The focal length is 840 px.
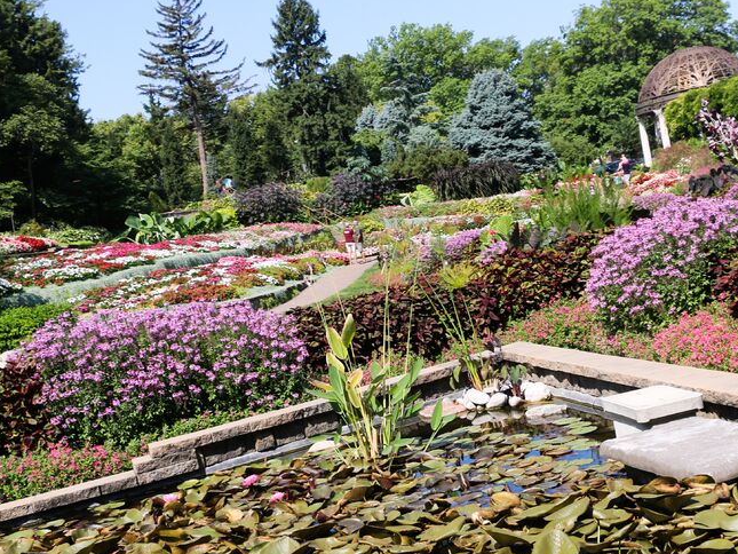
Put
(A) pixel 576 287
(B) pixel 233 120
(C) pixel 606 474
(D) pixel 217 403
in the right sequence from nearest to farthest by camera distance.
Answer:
(C) pixel 606 474 < (D) pixel 217 403 < (A) pixel 576 287 < (B) pixel 233 120

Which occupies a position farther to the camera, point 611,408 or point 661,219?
point 661,219

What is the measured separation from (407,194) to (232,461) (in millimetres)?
25704

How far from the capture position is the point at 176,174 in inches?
1800

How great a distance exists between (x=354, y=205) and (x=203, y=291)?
15262 mm

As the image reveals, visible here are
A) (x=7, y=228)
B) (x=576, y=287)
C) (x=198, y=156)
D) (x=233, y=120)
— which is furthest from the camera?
(x=198, y=156)

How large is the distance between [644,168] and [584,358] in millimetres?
20015

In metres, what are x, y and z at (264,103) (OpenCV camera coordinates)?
(-6.92, -11.67, 57.59)

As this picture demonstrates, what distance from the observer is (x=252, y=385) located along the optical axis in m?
5.89

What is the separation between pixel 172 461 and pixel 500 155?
29765 millimetres

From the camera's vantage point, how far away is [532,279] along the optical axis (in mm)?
7587

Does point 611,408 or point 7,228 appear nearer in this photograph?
point 611,408

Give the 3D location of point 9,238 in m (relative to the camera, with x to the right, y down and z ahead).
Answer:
(-9.11, -0.97, 22.36)

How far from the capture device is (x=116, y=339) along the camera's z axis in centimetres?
574

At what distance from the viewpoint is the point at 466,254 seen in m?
11.2

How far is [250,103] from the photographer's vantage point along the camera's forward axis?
215 feet

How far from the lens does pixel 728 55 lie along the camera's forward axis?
100ft

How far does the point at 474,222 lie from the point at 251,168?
86.0 ft

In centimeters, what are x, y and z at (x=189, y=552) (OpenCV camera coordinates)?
(-68, 104, 323)

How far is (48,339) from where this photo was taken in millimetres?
5873

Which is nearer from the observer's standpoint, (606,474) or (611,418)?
(606,474)

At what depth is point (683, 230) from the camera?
5.82 meters

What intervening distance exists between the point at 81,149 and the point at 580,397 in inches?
1217
